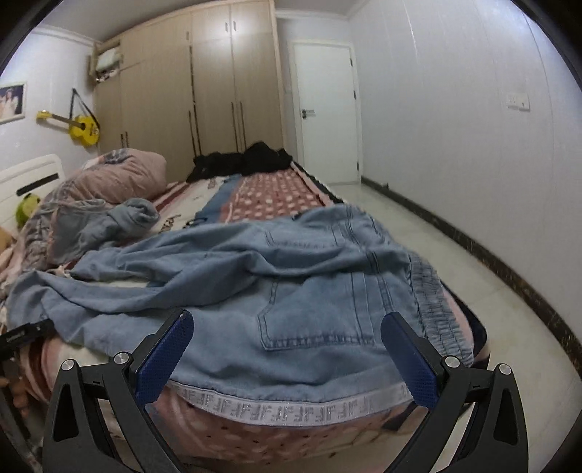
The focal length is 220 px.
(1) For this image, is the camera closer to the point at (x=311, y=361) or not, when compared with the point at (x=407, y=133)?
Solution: Yes.
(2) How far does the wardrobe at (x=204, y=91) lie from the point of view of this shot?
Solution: 1.71 m from the camera.
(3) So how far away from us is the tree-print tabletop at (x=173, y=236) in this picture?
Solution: I don't see the tree-print tabletop anywhere in the frame.
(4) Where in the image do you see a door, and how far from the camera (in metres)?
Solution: (x=326, y=109), 2.44 m
